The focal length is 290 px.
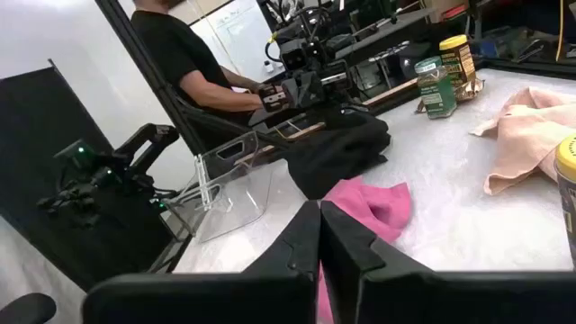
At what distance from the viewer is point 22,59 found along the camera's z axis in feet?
5.639

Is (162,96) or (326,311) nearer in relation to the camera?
(326,311)

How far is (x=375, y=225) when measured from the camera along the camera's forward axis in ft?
1.111

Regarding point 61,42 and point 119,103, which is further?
point 119,103

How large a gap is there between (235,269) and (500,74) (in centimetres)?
64.9

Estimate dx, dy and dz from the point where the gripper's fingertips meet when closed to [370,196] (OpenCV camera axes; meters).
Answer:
(0.092, 0.025, 0.279)

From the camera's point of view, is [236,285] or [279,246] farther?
[279,246]

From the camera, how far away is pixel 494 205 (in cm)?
31.3

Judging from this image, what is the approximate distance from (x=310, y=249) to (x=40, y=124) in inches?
44.57

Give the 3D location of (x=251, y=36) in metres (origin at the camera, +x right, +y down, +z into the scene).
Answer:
(-0.341, -1.057, 2.430)

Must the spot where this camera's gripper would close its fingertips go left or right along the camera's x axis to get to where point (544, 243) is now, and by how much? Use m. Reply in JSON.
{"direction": "right", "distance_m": 0.209}

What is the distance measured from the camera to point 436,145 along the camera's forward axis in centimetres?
47.7

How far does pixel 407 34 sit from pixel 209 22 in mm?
1836

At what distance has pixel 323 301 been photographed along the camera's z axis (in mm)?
273

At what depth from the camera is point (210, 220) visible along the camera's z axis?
2.092 ft

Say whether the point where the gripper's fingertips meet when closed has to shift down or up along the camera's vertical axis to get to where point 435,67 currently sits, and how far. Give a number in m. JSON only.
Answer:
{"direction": "up", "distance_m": 0.186}

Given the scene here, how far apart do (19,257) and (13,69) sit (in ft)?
3.621

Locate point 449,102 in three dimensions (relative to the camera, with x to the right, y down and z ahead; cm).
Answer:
(28.9, -11.3, 53.6)

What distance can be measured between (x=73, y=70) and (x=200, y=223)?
6.471 ft

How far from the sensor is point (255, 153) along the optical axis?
2.555ft

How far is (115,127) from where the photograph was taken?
217.1 cm

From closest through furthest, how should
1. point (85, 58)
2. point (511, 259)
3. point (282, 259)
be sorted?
1. point (282, 259)
2. point (511, 259)
3. point (85, 58)

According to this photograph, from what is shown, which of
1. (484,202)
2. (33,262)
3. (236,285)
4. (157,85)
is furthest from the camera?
(33,262)

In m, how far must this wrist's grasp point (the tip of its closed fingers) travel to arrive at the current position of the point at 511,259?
0.241

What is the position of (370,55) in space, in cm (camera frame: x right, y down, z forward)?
(28.2, -39.2, 105.9)

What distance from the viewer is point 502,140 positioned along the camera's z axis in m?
0.336

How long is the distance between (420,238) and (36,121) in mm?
1090
